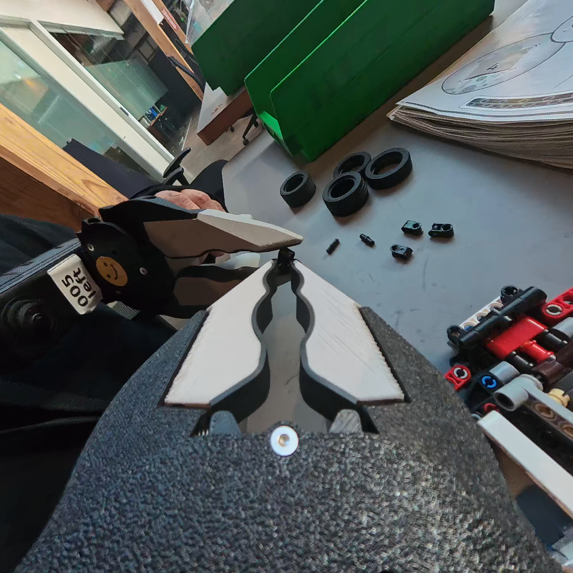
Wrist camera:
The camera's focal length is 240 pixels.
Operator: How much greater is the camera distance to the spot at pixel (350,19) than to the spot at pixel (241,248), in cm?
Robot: 10.1
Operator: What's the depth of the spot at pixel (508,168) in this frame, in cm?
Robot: 17.9
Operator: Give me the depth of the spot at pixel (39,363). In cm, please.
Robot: 19.7
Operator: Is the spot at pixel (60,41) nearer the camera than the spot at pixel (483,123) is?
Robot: No.
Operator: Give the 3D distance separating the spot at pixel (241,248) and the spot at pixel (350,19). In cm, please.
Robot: 28.6
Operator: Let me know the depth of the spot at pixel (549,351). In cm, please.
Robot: 10.1
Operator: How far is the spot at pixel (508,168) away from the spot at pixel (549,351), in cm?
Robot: 15.0
